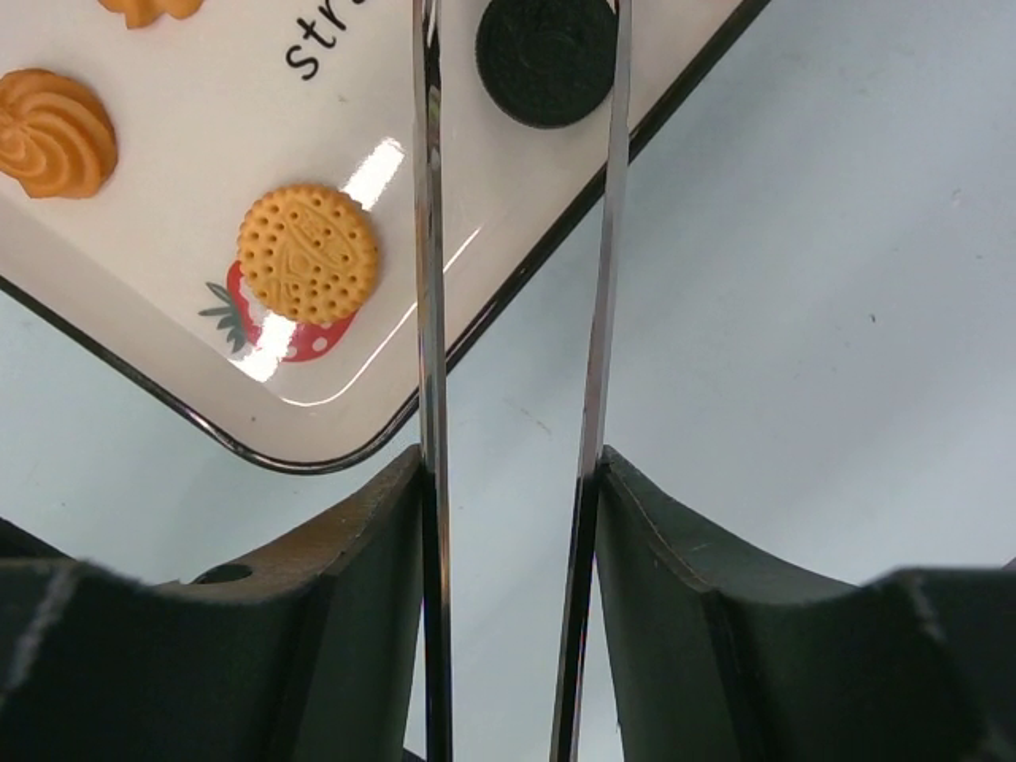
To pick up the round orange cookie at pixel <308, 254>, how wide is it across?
About 4.8 cm across.
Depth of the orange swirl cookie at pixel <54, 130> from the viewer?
20.1 cm or so.
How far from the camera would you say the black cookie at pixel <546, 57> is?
About 19.9 cm from the camera.
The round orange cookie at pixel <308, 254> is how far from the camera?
Depth: 21.4 cm.
